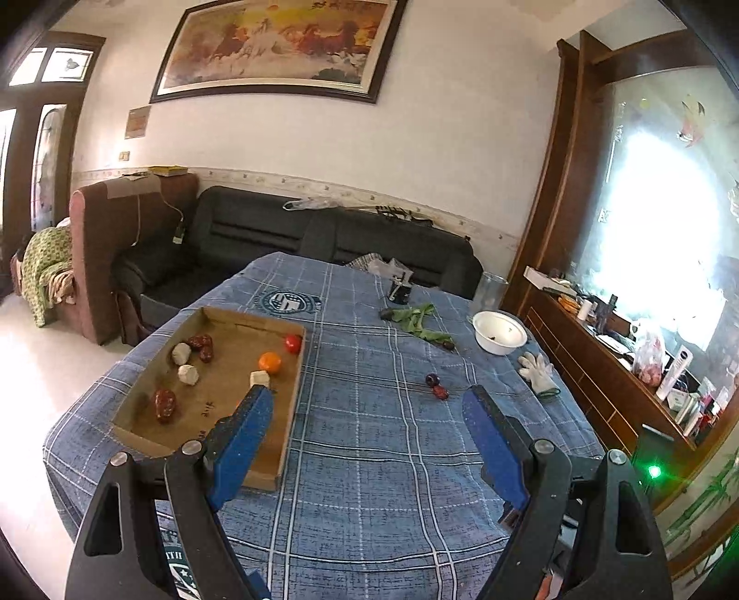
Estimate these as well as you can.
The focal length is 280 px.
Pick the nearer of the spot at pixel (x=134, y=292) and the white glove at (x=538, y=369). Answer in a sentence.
In this photo, of the spot at pixel (x=134, y=292) and the white glove at (x=538, y=369), the one closer to the camera is the white glove at (x=538, y=369).

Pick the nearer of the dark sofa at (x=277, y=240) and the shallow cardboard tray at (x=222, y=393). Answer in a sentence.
In this photo, of the dark sofa at (x=277, y=240) and the shallow cardboard tray at (x=222, y=393), the one closer to the camera is the shallow cardboard tray.

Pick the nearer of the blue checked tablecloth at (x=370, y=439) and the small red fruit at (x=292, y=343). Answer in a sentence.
In this photo, of the blue checked tablecloth at (x=370, y=439) and the small red fruit at (x=292, y=343), the one closer to the camera is the blue checked tablecloth.

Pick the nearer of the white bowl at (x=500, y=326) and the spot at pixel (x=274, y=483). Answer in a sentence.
In this photo, of the white bowl at (x=500, y=326) and the spot at pixel (x=274, y=483), the one closer to the camera is the spot at pixel (x=274, y=483).

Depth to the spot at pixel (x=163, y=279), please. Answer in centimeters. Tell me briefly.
The depth of the spot at pixel (x=163, y=279) is 120.1 centimeters.

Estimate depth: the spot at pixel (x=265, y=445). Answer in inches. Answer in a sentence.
From the lens, the spot at pixel (x=265, y=445) is about 11.4 inches away.

